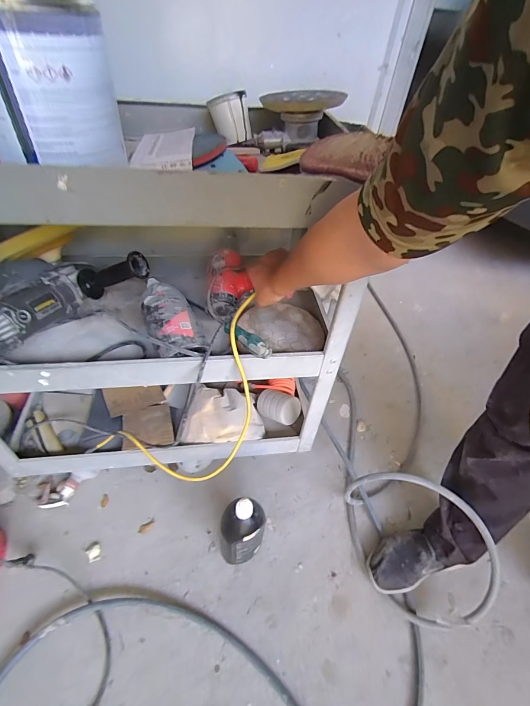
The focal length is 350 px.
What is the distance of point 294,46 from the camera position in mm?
644

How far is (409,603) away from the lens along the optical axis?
0.737 metres

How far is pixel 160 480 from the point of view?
88.6 cm

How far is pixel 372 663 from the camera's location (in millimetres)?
677

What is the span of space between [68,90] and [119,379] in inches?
15.93

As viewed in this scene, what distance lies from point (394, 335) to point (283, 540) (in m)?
0.834

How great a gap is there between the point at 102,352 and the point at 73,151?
14.25 inches

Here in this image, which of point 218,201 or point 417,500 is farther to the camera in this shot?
point 417,500

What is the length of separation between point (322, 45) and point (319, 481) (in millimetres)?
948

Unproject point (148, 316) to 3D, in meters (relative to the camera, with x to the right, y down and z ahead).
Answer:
(-0.223, -0.071, 0.660)

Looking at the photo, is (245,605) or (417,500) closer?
(245,605)

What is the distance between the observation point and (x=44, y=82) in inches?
14.17

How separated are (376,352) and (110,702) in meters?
1.124

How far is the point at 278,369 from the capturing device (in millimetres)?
635

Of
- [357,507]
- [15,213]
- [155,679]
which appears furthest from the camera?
[357,507]

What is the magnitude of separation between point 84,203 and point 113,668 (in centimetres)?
80.1

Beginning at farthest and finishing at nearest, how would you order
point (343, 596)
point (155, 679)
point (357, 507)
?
point (357, 507) > point (343, 596) > point (155, 679)

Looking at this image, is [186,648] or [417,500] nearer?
[186,648]

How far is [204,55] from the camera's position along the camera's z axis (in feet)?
2.403

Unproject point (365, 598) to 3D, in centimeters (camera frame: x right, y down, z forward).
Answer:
(21.7, 52.8, 74.2)

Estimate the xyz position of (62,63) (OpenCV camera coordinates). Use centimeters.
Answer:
(-20.9, -29.8, 35.6)

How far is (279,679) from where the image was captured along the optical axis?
25.51 inches

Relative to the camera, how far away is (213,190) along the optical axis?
39.4 cm
